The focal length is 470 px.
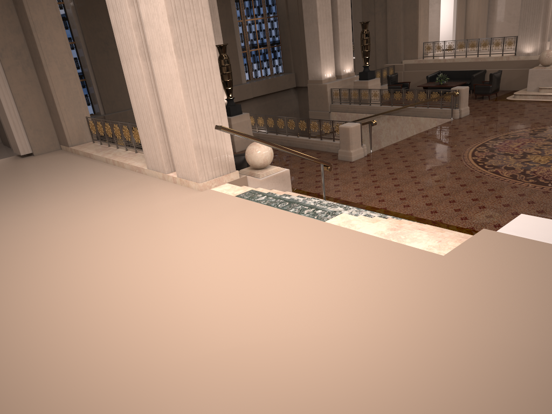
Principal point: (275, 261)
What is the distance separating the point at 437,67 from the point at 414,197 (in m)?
12.3

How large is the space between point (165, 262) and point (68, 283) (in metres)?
1.02

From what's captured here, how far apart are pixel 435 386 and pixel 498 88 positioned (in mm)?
15629

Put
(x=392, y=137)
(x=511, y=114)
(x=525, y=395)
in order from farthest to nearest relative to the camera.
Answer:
(x=392, y=137) > (x=511, y=114) > (x=525, y=395)

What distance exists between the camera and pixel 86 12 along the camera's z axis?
17492 mm

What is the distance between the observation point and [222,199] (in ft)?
22.6

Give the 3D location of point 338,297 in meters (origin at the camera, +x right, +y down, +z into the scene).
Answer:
(0.54, 0.32, 4.12)

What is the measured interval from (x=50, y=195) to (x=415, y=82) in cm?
1593

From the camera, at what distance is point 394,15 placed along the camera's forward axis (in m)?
19.1

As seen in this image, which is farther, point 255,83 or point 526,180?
point 255,83

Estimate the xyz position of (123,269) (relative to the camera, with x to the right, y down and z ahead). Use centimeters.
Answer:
(-166, 9, 516)

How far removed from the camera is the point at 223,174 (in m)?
7.55

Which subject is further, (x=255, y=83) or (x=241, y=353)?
(x=255, y=83)

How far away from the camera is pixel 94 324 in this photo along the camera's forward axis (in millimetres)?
4215

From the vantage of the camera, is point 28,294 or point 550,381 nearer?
point 550,381

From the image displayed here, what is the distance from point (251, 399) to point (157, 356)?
37.6 inches

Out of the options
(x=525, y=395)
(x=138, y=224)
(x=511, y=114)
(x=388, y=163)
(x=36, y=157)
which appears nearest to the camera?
(x=525, y=395)

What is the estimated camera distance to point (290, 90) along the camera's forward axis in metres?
25.2

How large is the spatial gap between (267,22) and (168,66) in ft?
62.7

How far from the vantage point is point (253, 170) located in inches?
332

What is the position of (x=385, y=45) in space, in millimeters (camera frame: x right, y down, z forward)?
(4637, -9153, 20077)

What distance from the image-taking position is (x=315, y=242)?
5178 millimetres

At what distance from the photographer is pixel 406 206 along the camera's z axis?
836 cm
